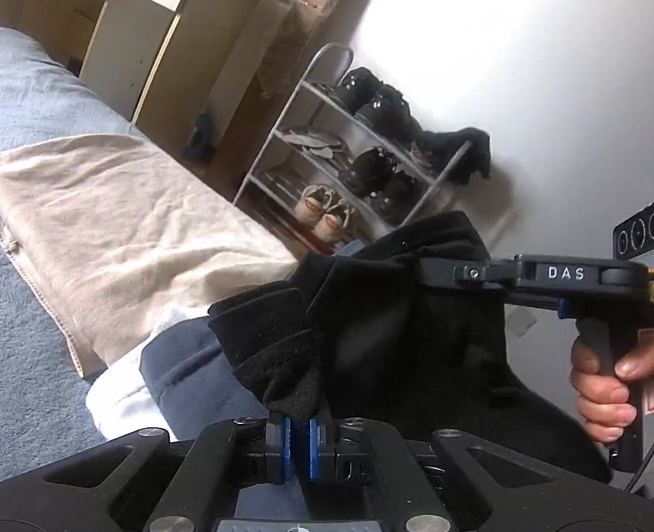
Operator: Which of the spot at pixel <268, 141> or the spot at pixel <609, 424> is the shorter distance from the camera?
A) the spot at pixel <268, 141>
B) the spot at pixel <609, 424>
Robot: B
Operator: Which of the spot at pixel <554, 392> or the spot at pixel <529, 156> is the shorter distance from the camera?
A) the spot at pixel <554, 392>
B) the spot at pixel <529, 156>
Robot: B
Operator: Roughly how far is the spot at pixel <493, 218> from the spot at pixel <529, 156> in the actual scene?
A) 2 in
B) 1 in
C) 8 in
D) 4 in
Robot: C
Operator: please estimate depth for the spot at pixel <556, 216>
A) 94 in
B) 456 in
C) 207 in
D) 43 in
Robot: D
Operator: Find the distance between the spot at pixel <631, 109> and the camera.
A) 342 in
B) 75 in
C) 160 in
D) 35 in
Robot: D
